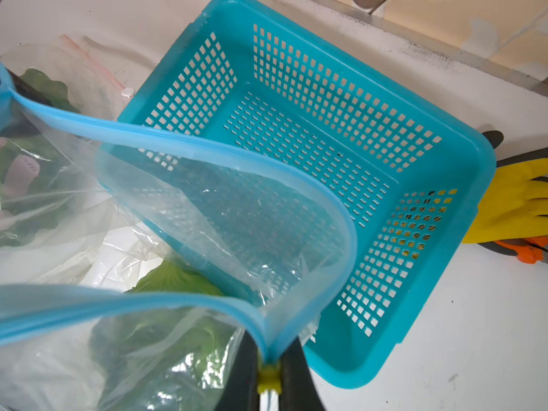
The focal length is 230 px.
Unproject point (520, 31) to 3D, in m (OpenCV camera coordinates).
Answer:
(0.339, -0.224, 0.326)

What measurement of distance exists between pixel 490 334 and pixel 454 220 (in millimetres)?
196

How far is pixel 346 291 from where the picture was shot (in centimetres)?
28.7

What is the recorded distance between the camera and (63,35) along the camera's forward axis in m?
0.397

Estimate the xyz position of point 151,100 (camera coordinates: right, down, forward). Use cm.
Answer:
(-14.3, -11.5, 26.0)

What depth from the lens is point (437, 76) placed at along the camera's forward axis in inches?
14.16

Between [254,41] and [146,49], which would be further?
[146,49]

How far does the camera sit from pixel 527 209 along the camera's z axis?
29.0 cm

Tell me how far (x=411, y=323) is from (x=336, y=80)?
9.77 inches

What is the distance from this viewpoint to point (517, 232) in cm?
29.1

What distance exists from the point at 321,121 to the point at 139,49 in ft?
1.118

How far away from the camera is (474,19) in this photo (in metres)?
0.335

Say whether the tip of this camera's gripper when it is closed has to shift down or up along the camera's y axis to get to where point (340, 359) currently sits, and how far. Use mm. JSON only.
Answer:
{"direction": "down", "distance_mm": 86}

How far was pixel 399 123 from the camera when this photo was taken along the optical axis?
264 millimetres

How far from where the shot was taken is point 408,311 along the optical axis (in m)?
0.213

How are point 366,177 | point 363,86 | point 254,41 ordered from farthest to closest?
point 366,177 > point 254,41 > point 363,86

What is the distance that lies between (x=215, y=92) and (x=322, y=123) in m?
0.162

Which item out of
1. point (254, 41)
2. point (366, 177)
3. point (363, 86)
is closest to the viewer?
point (363, 86)

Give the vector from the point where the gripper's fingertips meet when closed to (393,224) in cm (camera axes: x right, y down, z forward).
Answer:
(15.5, -2.7, 20.6)

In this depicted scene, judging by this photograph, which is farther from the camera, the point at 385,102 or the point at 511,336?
the point at 511,336

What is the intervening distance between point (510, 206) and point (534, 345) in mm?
166

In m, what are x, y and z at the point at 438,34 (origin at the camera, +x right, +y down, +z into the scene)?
(0.262, -0.255, 0.373)

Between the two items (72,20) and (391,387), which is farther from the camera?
(72,20)

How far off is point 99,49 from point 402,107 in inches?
19.50

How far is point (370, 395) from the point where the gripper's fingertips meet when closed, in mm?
299

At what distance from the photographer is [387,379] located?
304 millimetres

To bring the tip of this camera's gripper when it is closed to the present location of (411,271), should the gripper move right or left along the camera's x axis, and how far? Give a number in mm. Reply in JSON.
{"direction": "right", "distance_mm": 134}
